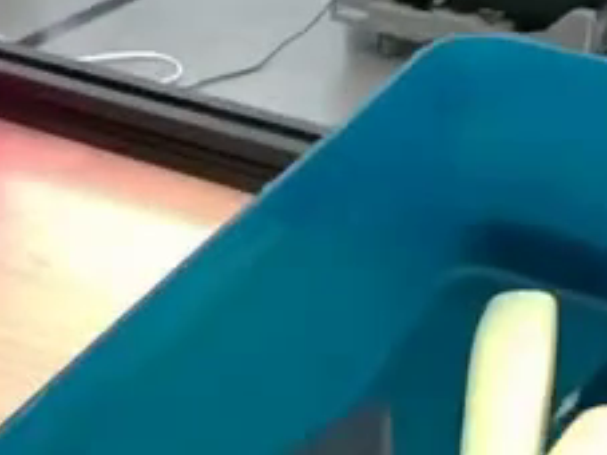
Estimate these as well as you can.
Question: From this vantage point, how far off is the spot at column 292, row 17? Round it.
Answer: about 257 centimeters

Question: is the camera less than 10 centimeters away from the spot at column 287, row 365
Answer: no

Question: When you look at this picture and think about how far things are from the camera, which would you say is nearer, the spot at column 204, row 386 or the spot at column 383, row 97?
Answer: the spot at column 204, row 386

